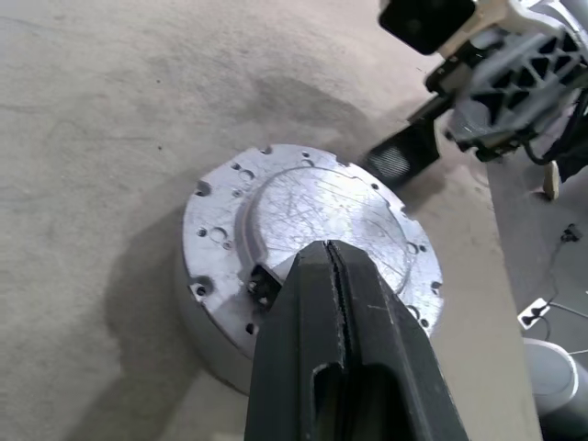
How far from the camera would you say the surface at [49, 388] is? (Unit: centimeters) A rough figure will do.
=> Somewhere near 9cm.
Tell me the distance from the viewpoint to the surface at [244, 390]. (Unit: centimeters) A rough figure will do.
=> The camera is 11cm from the surface at [244, 390].
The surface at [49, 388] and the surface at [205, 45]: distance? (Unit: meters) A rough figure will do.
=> Just about 0.21m.
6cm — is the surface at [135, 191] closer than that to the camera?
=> No
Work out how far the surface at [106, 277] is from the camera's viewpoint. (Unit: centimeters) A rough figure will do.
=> 12cm from the camera.
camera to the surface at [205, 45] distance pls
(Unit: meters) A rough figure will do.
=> I'd say 0.23m.
